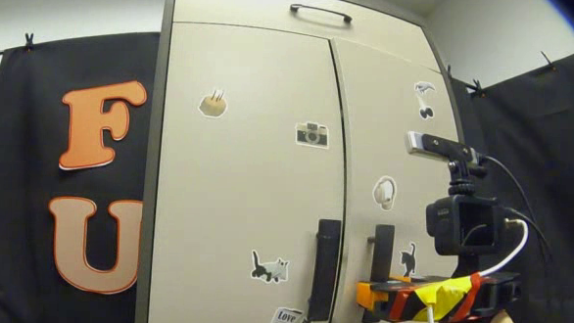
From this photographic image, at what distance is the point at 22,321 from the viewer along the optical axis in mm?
609

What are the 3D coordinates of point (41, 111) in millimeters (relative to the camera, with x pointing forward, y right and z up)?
(822, -799, 245)

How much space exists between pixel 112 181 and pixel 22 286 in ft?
1.70

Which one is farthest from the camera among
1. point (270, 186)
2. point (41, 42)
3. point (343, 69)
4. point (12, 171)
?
point (41, 42)

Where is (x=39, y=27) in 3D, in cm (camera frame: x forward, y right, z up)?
(92.3, -92.9, 73.2)

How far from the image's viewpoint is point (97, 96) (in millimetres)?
886

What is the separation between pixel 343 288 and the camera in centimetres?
41.7

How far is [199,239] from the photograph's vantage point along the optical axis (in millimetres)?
376

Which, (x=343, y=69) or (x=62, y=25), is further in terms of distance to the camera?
(x=62, y=25)

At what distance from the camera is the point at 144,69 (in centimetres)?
96.3

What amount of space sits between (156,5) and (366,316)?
1.36 m

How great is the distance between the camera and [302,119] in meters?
0.46

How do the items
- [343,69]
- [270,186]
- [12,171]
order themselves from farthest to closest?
[12,171] > [343,69] > [270,186]

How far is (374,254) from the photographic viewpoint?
1.379 ft

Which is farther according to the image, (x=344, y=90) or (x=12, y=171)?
(x=12, y=171)

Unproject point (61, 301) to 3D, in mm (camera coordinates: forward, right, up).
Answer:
(697, -688, -498)

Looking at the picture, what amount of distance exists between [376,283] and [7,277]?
1.05 m

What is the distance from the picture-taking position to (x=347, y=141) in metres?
0.47

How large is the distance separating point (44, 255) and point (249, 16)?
961 mm

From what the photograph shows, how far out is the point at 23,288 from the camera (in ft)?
2.14

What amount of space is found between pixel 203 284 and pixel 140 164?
0.62 meters

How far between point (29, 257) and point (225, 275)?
824 millimetres

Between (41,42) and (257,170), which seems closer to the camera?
(257,170)
